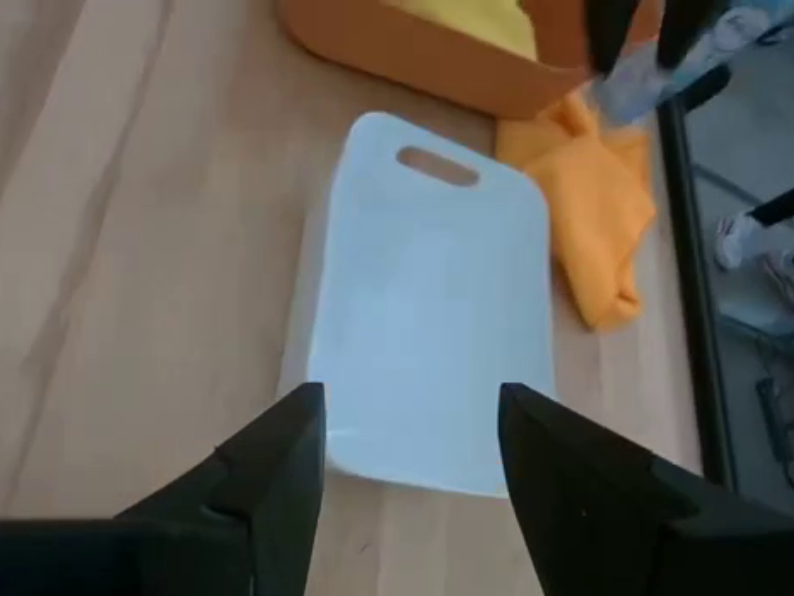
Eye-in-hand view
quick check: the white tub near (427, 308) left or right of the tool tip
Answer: right
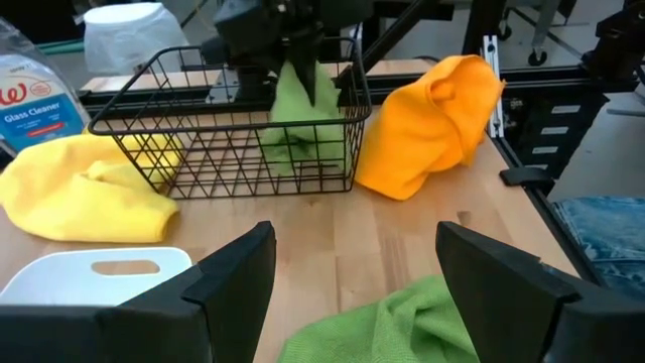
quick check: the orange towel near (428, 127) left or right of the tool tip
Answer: right
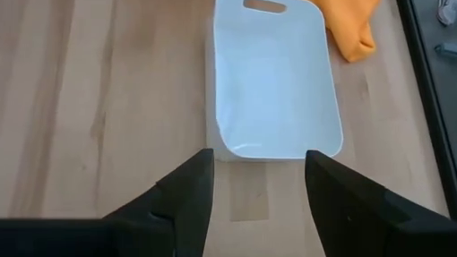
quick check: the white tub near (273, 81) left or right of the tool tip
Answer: right
